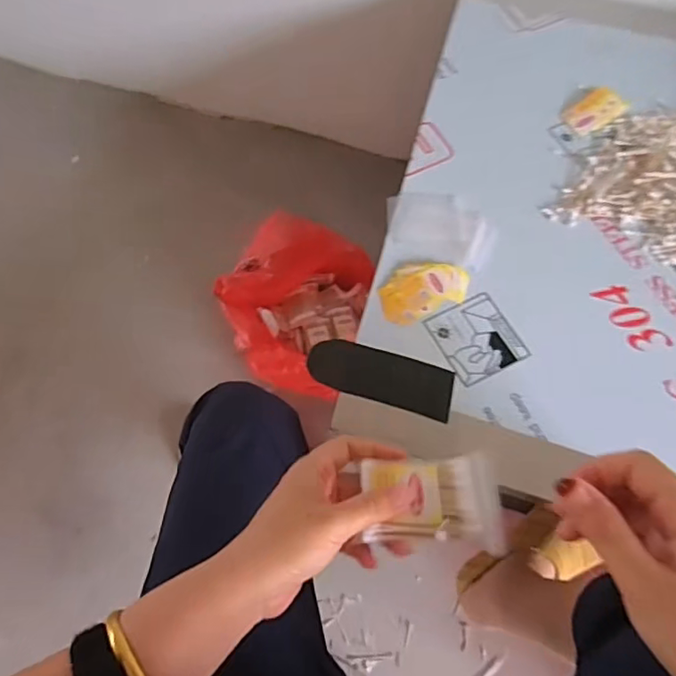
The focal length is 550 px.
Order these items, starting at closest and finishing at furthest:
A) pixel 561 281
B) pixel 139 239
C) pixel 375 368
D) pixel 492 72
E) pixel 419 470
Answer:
pixel 419 470
pixel 375 368
pixel 561 281
pixel 492 72
pixel 139 239

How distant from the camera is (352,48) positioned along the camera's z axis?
1103 millimetres

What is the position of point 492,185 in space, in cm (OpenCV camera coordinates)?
(20.2, -20.5, 77.2)

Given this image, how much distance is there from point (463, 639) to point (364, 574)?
19.4 centimetres

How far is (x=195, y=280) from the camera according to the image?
1120 mm

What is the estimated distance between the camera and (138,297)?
1054 mm

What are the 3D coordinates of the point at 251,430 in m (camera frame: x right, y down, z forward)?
(-0.089, 0.093, 0.542)

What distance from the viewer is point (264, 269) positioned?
101.9 cm

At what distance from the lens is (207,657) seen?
0.999 ft

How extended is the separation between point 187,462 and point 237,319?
1.580ft

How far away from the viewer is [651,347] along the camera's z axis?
694 mm

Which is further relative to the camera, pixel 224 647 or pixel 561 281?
pixel 561 281

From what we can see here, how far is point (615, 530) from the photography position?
29.9cm

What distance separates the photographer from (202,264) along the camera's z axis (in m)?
1.13

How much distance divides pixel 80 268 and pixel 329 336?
0.49 m

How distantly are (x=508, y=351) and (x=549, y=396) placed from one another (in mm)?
94

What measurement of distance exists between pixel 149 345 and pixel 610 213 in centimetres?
80.4

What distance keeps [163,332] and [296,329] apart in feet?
0.90

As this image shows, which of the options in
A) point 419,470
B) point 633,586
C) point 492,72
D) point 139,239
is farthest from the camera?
point 139,239

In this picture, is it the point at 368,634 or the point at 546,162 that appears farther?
the point at 368,634

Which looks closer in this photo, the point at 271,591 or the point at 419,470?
the point at 271,591

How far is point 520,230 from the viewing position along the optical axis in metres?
0.75

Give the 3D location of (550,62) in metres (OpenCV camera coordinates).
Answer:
(0.311, -0.412, 0.865)
